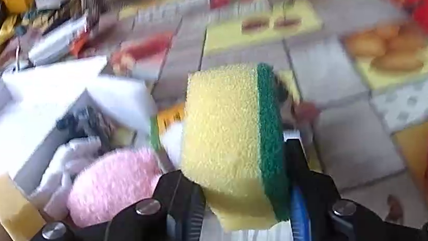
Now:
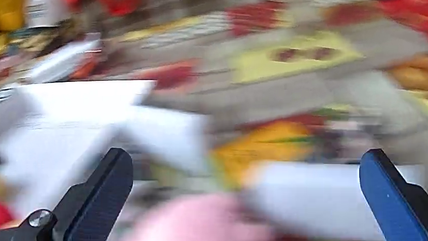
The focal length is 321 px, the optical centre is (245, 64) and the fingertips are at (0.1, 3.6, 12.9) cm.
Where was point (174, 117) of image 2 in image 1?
[124, 85]
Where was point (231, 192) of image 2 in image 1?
[156, 149]
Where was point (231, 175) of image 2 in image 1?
[161, 135]
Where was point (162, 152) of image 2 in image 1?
[118, 116]
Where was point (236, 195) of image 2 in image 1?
[158, 152]
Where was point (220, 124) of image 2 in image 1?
[176, 91]
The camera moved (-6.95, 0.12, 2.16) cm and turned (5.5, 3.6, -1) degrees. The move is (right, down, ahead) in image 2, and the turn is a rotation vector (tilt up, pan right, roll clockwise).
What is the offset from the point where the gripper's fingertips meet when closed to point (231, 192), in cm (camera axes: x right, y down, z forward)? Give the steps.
Same point in image 1: (156, 149)
Lens distortion: small
Without the rotation = (156, 149) rotated by (-5.5, -3.6, 1) degrees = (129, 183)
Disparity in x = 129 − 231 = -102 px
Pixels from centre = 129 − 245 = -116 px
Depth = (focal length × move right − pixels from centre × move ahead) ÷ disparity = (321 × (-6.95) − (-116) × 2.16) ÷ (-102) = (-2230.95 − (-250.56)) ÷ (-102) = -1980.39 ÷ (-102) = 19.4 cm
Right of the camera ≈ -0.9 cm
Down from the camera ≈ 8.2 cm
Offset = (right, down, depth) − fingertips = (-0.9, 8.2, 19.4) − (0.1, 3.6, 12.9) = (-1.0, 4.6, 6.5) cm
Is that point where the fingertips would close? no
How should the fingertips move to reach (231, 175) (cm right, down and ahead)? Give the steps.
Same point in image 1: (161, 135)
Lens distortion: small
Without the rotation = (161, 135) rotated by (-5.5, -3.6, 1) degrees = (135, 168)
Disparity in x = 135 − 231 = -96 px
Pixels from centre = 135 − 245 = -110 px
Depth = (focal length × move right − pixels from centre × move ahead) ÷ disparity = (321 × (-6.95) − (-110) × 2.16) ÷ (-96) = (-2230.95 − (-237.6)) ÷ (-96) = -1993.35 ÷ (-96) = 20.8 cm
Right of the camera ≈ -0.9 cm
Down from the camera ≈ 7.5 cm
Offset = (right, down, depth) − fingertips = (-0.9, 7.5, 20.8) − (0.1, 3.6, 12.9) = (-1.0, 3.9, 7.9) cm
Is that point where the fingertips would close? no
